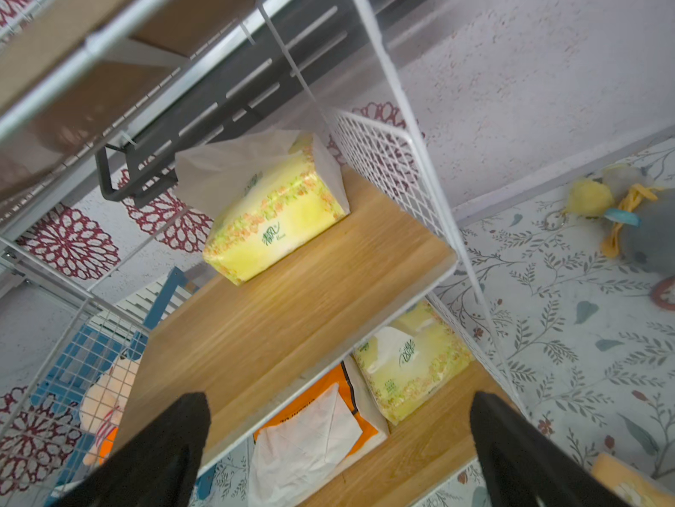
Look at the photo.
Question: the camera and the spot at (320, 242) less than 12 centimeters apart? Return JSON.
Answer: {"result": false}

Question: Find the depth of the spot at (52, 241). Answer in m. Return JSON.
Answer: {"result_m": 0.600}

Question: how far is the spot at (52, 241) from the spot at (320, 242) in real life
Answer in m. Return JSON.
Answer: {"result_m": 0.678}

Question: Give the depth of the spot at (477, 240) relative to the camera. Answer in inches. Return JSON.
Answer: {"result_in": 18.6}

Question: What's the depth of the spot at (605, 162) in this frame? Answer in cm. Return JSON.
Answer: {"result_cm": 44.9}

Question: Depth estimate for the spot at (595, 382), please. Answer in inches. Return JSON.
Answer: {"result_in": 11.6}

